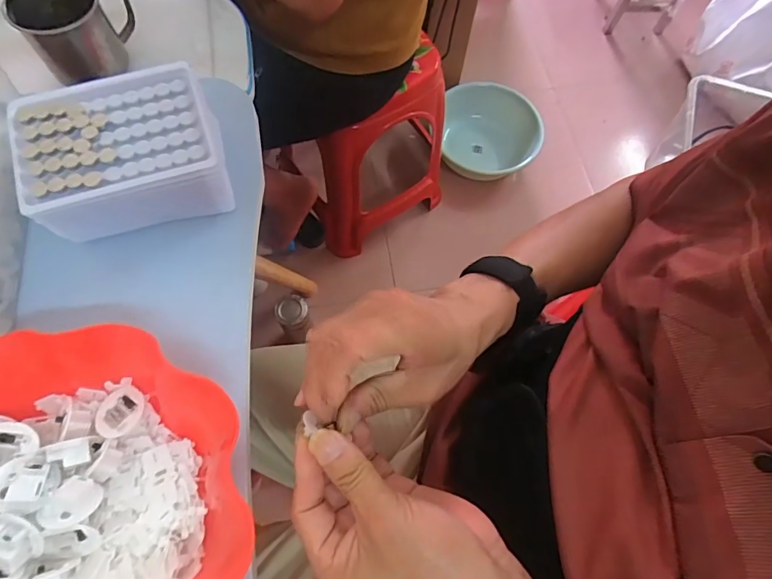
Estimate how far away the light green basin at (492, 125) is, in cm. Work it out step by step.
Opposite edges: (443, 131), (544, 131)
Actual size ≈ 27.9 cm
Size in pixels = 544 - 443 = 101 px
Focal length ≈ 450 px
Depth = focal length × actual size / size in pixels = 450 × 27.9 / 101 = 124.3 cm
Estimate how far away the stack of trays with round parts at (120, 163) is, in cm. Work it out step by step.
Opposite edges: (14, 177), (220, 134)
Actual size ≈ 16.3 cm
Size in pixels = √((220 - 14)² + (177 - 134)²) = 210 px
Depth = focal length × actual size / size in pixels = 450 × 16.3 / 210 = 34.9 cm
